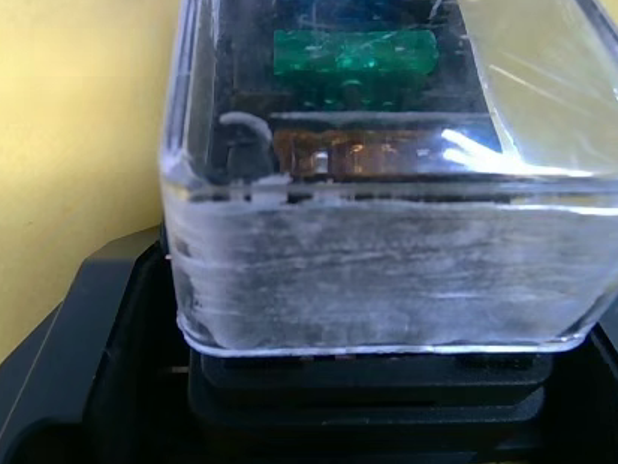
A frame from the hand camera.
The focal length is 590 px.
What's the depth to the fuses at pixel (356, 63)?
About 2.8in.
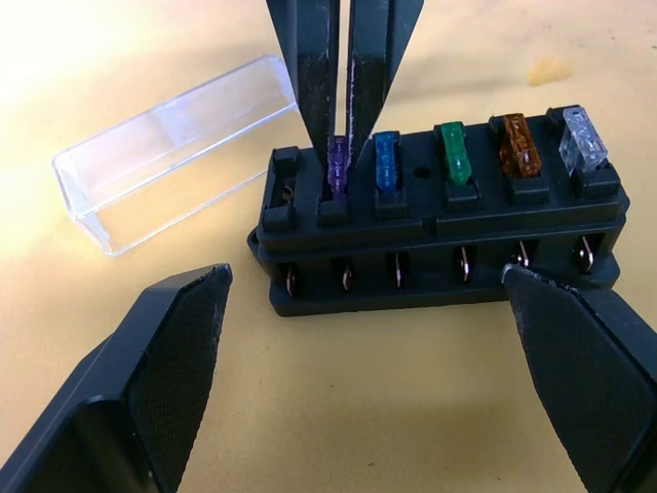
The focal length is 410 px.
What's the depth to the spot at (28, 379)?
About 4.9in.
